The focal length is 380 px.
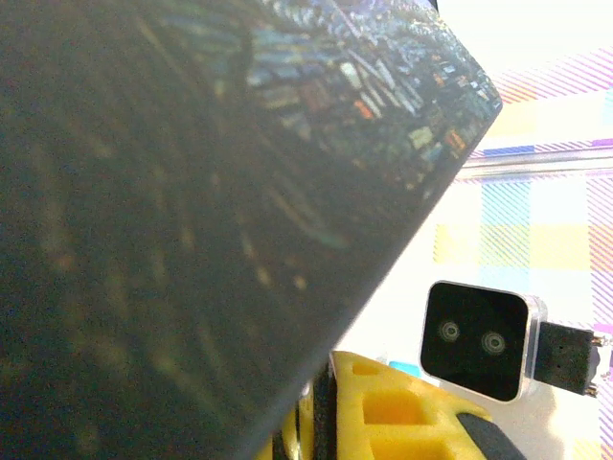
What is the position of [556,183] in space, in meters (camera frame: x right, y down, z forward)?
(0.492, -0.092, 0.715)

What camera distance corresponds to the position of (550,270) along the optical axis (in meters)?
0.67

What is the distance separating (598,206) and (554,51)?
1.035 feet

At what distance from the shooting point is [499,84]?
1.917 ft

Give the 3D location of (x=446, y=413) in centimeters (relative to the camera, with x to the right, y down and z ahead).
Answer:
(2.5, 3.1, 6.3)

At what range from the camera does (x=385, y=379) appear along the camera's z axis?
2.96 inches

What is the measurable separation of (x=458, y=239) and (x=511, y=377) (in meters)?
0.65

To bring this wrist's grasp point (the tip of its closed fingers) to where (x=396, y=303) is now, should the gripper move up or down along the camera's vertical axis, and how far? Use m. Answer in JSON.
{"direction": "down", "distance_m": 0.062}

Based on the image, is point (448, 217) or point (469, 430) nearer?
point (469, 430)

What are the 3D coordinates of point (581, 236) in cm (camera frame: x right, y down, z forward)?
(50.0, 0.9, 66.3)

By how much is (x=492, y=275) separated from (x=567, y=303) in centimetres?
12.3

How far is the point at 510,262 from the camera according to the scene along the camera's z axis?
2.299 feet

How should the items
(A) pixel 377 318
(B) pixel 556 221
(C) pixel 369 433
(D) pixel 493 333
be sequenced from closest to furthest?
(C) pixel 369 433
(D) pixel 493 333
(A) pixel 377 318
(B) pixel 556 221

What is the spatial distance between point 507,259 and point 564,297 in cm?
11.0

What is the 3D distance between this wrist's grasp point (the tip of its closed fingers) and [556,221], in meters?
0.77

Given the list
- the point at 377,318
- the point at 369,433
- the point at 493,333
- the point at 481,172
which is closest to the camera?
the point at 369,433

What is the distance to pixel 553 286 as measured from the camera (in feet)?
2.15

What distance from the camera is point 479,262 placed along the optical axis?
2.381ft

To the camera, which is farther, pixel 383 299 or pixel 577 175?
pixel 577 175

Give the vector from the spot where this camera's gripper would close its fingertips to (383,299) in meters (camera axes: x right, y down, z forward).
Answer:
(0.100, 0.048, 0.368)

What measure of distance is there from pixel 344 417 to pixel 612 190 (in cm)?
82.6

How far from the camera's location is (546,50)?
1.688ft

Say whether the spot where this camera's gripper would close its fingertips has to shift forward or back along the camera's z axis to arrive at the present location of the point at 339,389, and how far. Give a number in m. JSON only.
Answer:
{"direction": "back", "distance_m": 0.021}

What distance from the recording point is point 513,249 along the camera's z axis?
2.317 ft

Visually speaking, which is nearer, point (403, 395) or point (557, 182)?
point (403, 395)

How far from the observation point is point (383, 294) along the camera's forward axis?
460 millimetres
